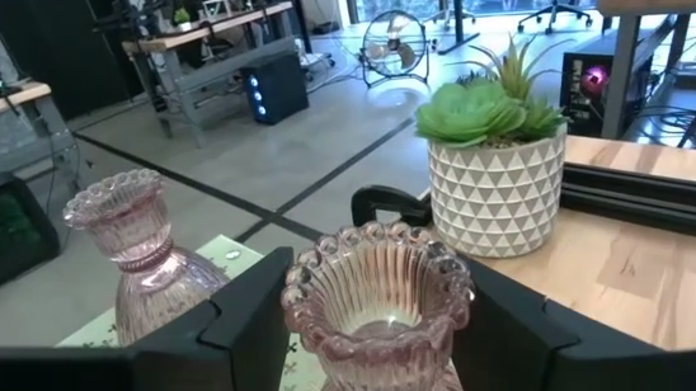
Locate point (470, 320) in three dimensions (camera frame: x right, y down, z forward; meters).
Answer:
(0.025, 0.025, 0.084)

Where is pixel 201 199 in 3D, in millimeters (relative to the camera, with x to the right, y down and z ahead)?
(-926, 28, 2547)

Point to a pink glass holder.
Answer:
(379, 307)

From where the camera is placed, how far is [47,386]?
3.4cm

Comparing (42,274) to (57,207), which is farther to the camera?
(57,207)

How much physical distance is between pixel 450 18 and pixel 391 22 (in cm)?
123.4

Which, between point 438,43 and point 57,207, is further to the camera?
point 438,43

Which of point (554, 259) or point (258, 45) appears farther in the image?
point (258, 45)

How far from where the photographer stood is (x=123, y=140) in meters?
3.908

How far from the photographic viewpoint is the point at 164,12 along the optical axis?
3.175 m

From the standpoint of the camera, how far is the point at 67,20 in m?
4.241

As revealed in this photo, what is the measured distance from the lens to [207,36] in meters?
3.045

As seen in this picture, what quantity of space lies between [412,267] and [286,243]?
6.398ft

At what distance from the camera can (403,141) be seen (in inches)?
108.36

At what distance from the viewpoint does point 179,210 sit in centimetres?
249.7

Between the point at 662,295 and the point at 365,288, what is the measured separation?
0.385 metres

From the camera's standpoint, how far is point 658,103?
80.29 inches

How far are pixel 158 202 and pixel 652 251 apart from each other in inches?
17.80
